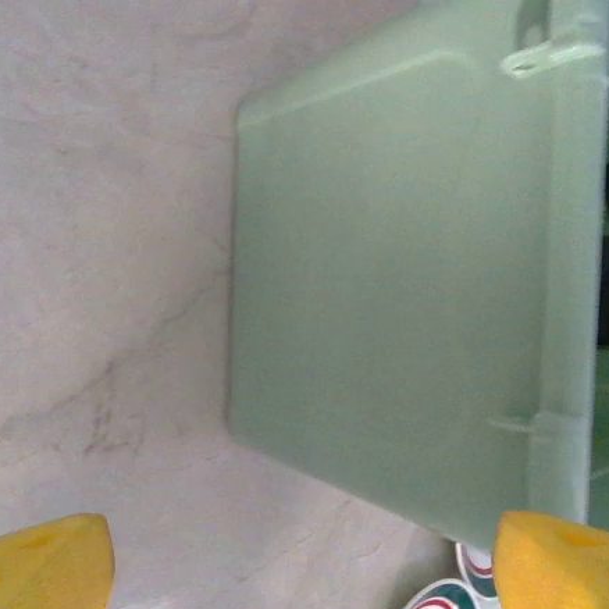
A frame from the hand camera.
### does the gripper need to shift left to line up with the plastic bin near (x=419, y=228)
Nope

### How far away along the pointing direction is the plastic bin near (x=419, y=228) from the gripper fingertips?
12.5 cm.

